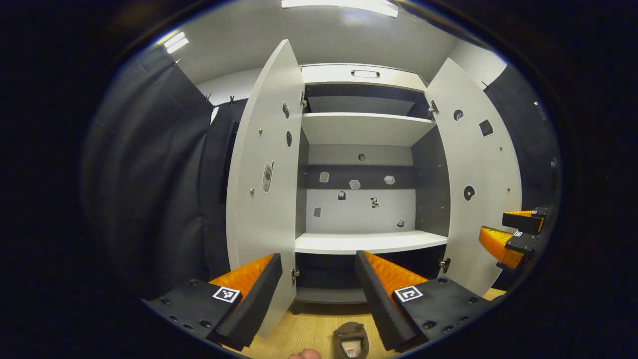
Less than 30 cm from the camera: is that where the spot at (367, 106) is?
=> no
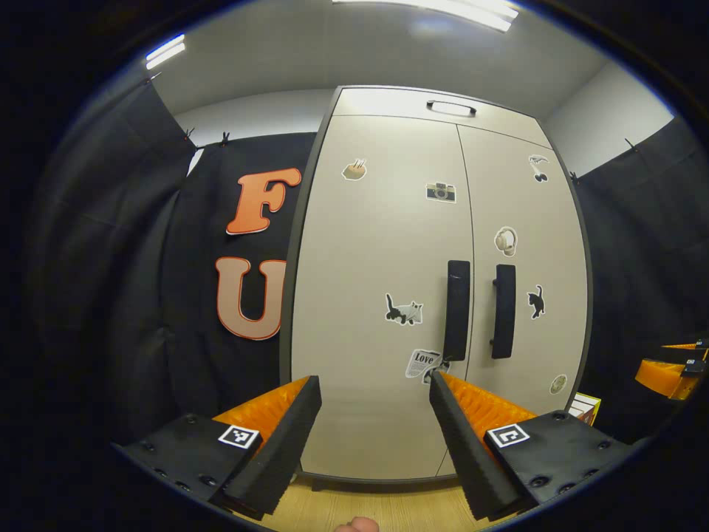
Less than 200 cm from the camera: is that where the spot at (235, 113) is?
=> yes
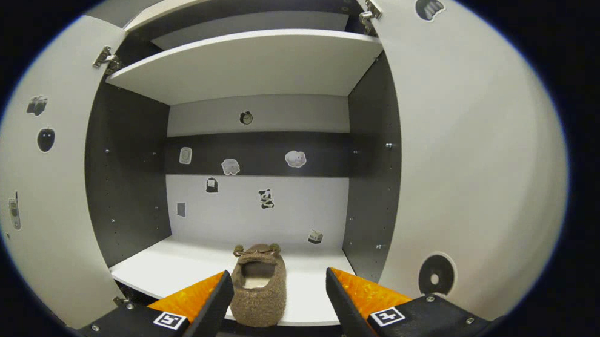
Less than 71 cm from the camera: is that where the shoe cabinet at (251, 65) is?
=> yes
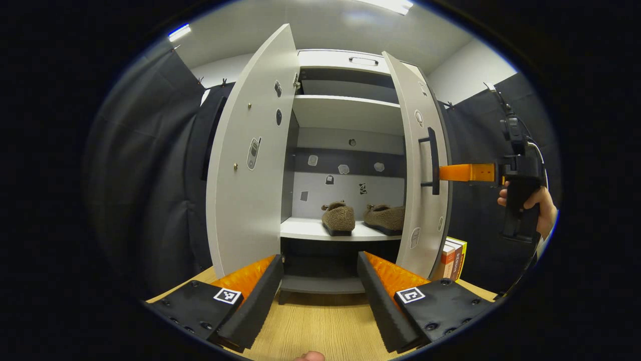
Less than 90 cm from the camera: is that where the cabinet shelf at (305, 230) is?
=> yes
